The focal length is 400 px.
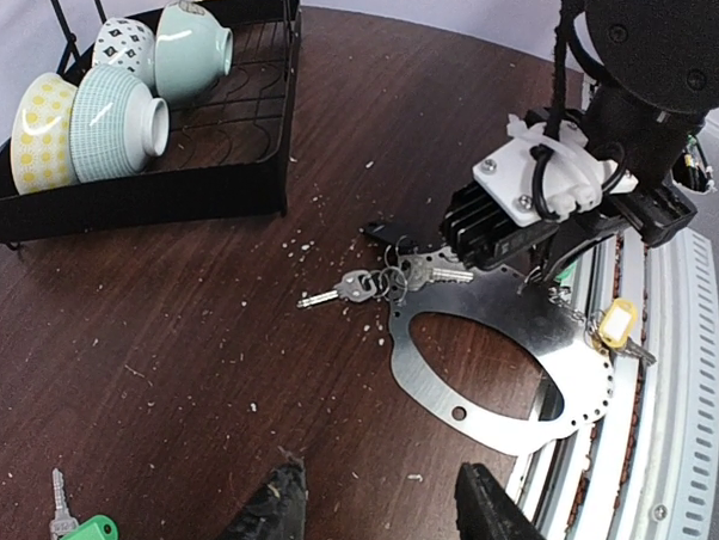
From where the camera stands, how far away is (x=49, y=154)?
24.6 cm

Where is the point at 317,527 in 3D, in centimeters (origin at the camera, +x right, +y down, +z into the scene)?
(-2.4, 13.8, 18.5)

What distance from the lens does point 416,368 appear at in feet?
0.782

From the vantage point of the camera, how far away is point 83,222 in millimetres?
260

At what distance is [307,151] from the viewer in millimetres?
354

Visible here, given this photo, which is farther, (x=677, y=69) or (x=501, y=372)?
(x=501, y=372)

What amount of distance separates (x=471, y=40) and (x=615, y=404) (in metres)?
0.535

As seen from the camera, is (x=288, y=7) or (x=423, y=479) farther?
(x=288, y=7)

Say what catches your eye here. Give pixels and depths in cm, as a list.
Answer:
- green-tagged key (85, 533): 16.6 cm

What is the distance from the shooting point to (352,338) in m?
0.250

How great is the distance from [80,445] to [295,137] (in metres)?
0.313

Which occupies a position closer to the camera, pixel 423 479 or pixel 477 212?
pixel 477 212

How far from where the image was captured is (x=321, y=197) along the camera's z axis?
32.0 centimetres

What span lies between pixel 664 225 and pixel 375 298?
0.181 metres

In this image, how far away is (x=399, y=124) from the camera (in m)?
0.380

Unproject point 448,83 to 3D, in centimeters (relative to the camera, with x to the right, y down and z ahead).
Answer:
(10.4, -22.3, 43.6)

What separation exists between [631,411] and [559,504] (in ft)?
0.274

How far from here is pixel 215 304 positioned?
26.4cm
